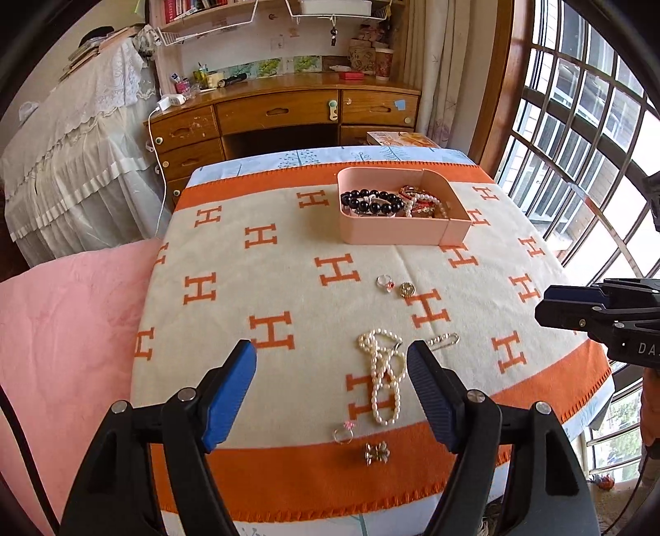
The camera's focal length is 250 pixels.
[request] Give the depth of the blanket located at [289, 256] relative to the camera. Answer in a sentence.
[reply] I'd estimate 32.0 cm.
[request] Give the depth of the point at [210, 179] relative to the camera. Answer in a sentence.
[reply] I'd estimate 44.8 cm.
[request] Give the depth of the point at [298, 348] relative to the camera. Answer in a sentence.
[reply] I'd estimate 24.8 cm.
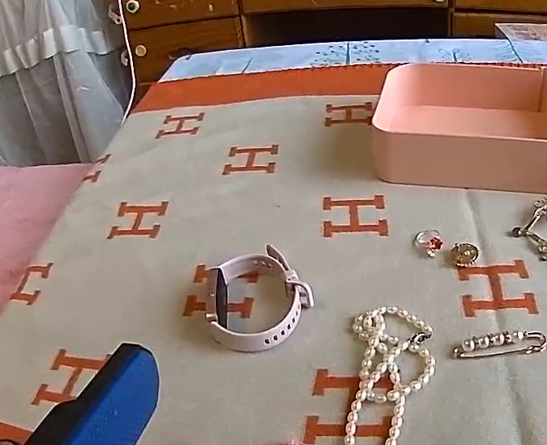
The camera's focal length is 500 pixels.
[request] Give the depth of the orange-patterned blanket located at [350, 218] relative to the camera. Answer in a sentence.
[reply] I'd estimate 35.2 cm.
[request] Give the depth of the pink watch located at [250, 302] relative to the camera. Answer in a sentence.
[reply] I'd estimate 31.1 cm.
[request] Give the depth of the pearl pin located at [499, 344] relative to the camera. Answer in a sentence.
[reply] I'd estimate 24.8 cm.
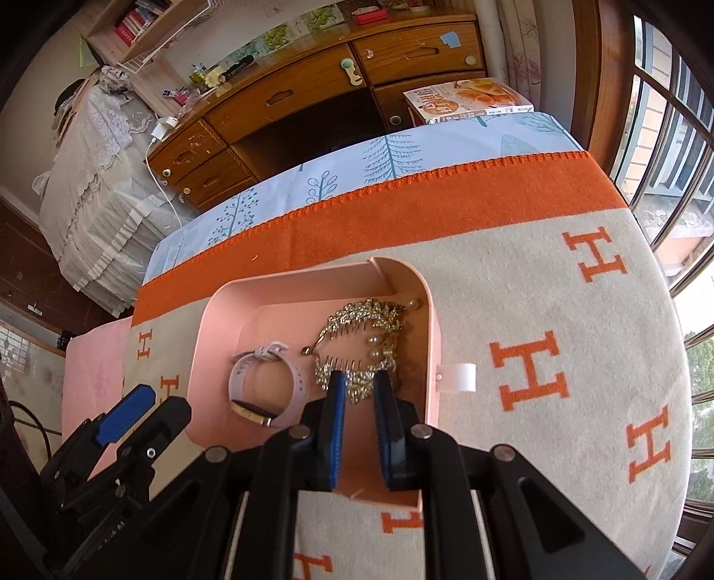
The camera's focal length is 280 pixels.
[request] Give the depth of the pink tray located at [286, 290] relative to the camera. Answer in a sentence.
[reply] I'd estimate 19.9 cm.
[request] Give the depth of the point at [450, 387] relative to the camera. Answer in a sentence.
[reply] I'd estimate 13.1 cm.
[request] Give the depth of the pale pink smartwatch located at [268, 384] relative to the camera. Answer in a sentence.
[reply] I'd estimate 20.1 cm.
